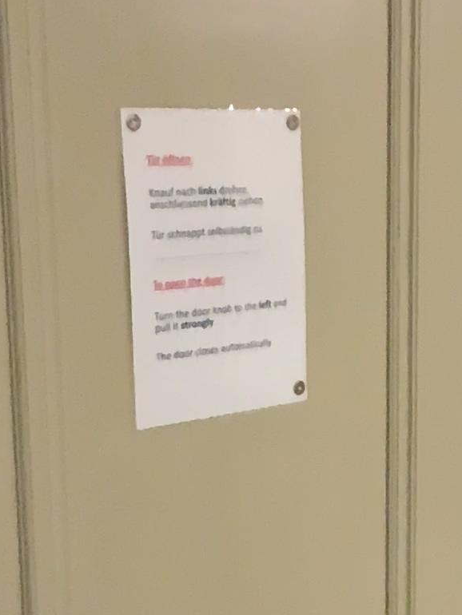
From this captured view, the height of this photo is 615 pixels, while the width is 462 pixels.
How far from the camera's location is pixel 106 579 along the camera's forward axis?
1.19 metres

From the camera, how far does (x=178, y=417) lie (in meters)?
1.23

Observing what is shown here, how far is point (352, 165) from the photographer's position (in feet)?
4.36

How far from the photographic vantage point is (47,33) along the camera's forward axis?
112 centimetres

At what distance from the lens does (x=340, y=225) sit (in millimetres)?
1328

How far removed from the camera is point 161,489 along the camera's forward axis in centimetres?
122

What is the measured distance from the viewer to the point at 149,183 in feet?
3.88

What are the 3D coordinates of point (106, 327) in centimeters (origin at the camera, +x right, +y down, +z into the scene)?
(-11, 2, 118)

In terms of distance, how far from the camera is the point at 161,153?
1187 mm

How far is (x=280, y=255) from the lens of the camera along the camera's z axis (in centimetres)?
128
